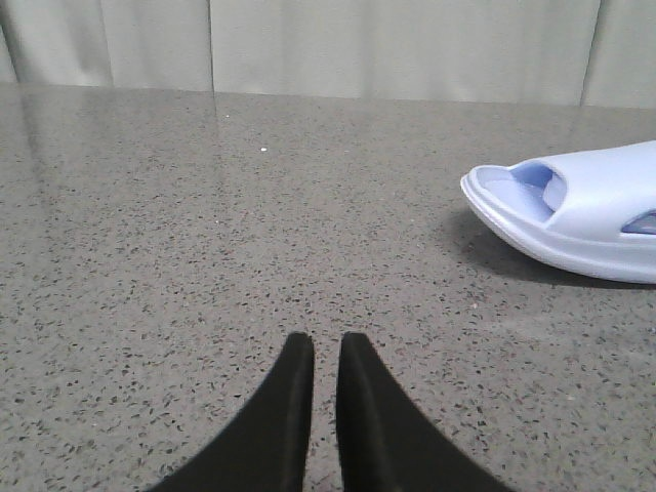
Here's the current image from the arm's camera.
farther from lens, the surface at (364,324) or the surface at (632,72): The surface at (632,72).
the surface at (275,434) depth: 73mm.
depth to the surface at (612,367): 218mm.
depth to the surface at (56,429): 182mm.
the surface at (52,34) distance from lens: 593mm.
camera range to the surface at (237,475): 62mm.
